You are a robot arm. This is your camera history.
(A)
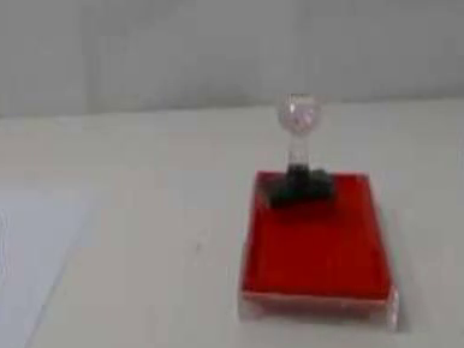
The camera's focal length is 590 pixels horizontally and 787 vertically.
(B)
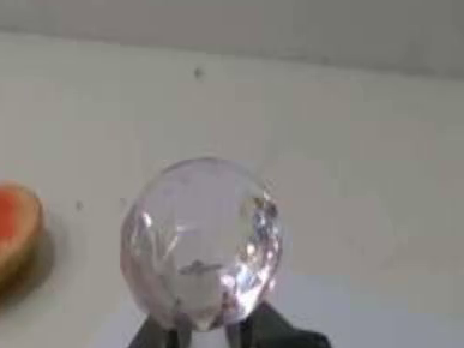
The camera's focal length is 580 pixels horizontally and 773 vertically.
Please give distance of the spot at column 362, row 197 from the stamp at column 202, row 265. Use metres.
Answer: roughly 0.181 m
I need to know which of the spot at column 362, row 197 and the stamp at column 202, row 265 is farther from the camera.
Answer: the spot at column 362, row 197
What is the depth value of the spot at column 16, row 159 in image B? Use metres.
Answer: roughly 0.330 m
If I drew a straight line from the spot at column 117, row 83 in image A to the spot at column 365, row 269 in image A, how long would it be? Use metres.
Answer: roughly 0.347 m
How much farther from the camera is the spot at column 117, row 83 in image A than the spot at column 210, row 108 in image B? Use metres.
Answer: 0.264 m
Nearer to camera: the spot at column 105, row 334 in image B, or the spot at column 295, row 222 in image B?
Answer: the spot at column 105, row 334 in image B
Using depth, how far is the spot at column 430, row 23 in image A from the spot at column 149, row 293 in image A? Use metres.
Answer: roughly 0.403 m
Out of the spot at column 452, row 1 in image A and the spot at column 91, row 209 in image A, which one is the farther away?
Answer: the spot at column 452, row 1 in image A
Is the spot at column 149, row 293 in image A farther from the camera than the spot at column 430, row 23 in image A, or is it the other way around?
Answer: the spot at column 430, row 23 in image A
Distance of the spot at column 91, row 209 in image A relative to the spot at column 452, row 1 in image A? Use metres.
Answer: roughly 0.408 m
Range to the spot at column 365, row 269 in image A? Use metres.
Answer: roughly 0.363 m
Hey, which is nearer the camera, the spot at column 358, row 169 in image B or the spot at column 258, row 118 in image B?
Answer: the spot at column 358, row 169 in image B
